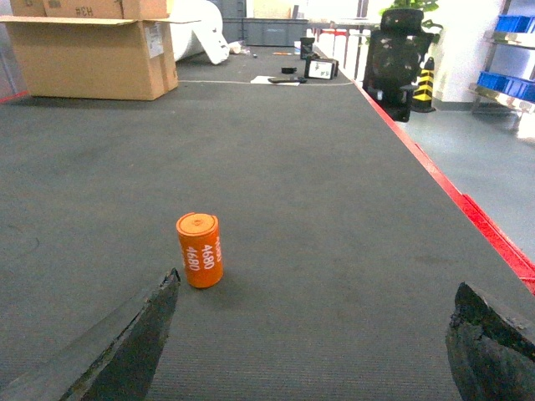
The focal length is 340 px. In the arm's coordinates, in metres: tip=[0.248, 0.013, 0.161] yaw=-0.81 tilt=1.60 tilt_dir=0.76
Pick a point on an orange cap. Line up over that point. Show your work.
Orange cap: at (199, 249)
Where the gripper would land: below the image
Error right in the image ≈ -0.093 m
Error up in the image ≈ 0.228 m
Image right, in the arm's axes = (cos(yaw), sin(yaw)) = (cos(-0.81), sin(-0.81)) = (0.689, -0.724)
Image up, in the arm's axes = (-sin(yaw), cos(yaw)) = (0.724, 0.689)
Move = error right × image right + error up × image up = -0.093 × (0.689, -0.724) + 0.228 × (0.724, 0.689) = (0.101, 0.224) m
New position = tip + move = (0.248, 0.013) + (0.101, 0.224) = (0.349, 0.237) m
Length of the move = √(0.101² + 0.224²) = 0.246 m
Lined up already (within 0.02 m)? 0.246 ≥ 0.02, so no
